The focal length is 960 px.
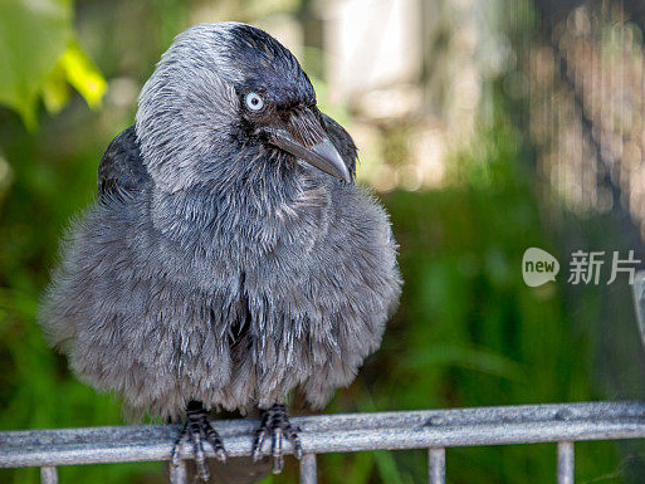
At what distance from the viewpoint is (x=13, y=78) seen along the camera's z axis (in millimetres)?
1895

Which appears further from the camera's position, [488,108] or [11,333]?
[488,108]

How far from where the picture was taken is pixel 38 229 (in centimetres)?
425

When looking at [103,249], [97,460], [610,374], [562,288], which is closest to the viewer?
[97,460]

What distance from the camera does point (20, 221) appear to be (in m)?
4.27

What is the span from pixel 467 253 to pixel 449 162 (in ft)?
3.21

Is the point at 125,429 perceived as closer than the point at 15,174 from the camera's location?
Yes

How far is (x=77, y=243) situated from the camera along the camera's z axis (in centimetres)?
198

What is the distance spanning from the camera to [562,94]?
4435mm

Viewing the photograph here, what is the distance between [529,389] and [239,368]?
5.72 ft

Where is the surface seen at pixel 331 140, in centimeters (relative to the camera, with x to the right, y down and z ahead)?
(2, -20, 191)

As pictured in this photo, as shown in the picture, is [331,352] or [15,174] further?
[15,174]

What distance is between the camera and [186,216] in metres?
1.81

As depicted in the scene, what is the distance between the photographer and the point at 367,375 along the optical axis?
3858 millimetres

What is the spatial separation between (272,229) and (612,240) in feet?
6.88

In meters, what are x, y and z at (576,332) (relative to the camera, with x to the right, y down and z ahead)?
(0.96, 0.34, 3.63)

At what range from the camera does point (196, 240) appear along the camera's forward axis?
5.89ft

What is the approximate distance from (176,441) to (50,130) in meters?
3.56

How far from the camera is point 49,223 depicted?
4.23 m

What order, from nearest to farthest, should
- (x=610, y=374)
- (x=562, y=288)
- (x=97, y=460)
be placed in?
(x=97, y=460), (x=610, y=374), (x=562, y=288)

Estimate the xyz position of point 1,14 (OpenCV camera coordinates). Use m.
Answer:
(-0.63, -0.45, 1.89)

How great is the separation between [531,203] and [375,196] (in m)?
2.63

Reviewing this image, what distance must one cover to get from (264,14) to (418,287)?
194cm
